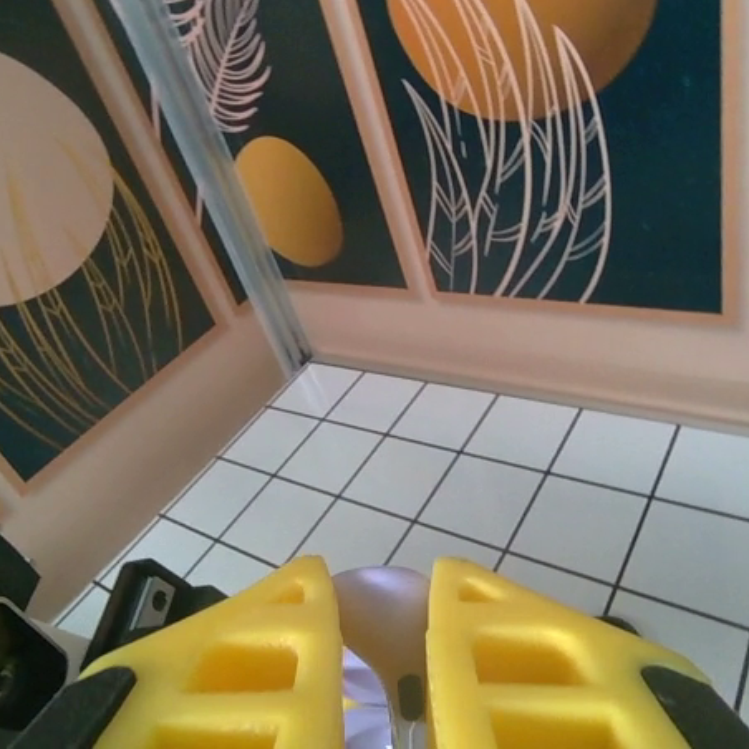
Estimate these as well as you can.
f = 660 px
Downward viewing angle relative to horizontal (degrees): 34
